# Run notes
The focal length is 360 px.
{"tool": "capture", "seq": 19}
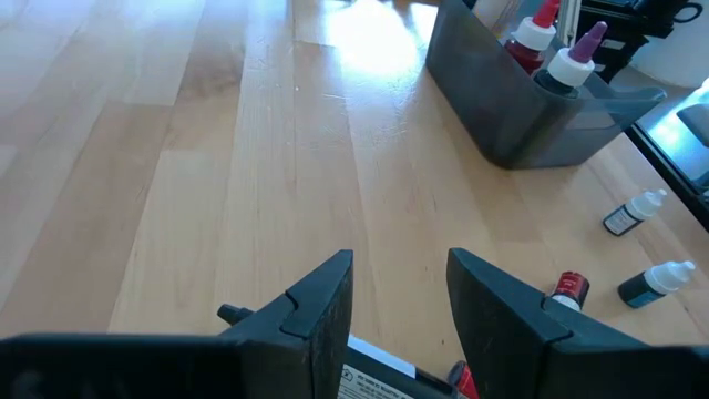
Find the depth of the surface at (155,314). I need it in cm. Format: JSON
{"result_cm": 18.3}
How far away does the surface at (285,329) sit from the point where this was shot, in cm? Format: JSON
{"result_cm": 6.0}
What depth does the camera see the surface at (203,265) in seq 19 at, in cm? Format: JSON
{"result_cm": 20.5}
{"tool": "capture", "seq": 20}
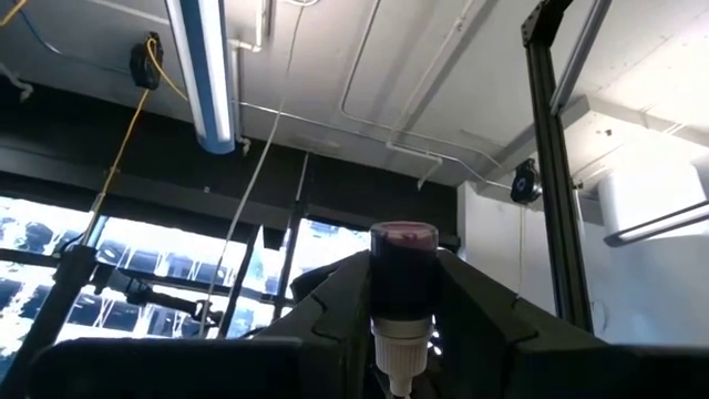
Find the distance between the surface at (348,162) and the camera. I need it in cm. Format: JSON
{"result_cm": 298.7}
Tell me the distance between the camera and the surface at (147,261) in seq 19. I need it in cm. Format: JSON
{"result_cm": 19.9}
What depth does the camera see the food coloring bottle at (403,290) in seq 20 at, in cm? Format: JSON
{"result_cm": 9.8}
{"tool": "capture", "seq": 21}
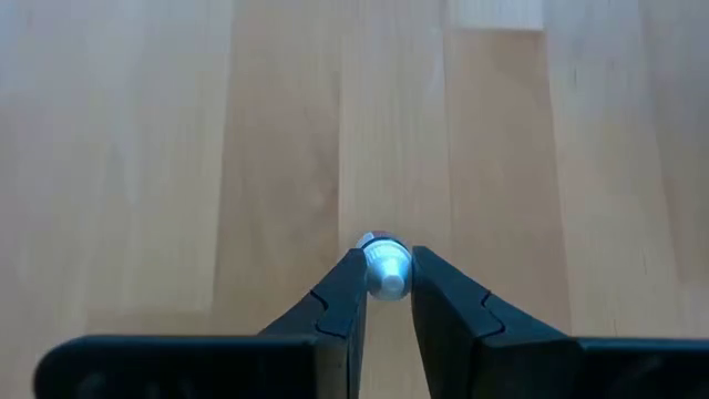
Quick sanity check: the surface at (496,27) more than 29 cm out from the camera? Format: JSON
{"result": false}
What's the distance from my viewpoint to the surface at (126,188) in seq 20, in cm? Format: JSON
{"result_cm": 232.3}
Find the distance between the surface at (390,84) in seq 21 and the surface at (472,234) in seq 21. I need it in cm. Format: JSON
{"result_cm": 7.3}
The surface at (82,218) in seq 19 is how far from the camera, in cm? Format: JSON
{"result_cm": 20.6}
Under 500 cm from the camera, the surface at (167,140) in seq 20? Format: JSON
{"result": true}
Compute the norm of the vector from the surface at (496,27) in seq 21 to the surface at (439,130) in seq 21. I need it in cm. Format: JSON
{"result_cm": 5.7}
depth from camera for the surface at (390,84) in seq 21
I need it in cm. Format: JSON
{"result_cm": 15.6}
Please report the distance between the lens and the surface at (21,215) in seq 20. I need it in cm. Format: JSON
{"result_cm": 219.2}
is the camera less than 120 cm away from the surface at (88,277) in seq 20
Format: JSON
{"result": true}
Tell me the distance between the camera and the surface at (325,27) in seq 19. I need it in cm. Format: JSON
{"result_cm": 41.6}
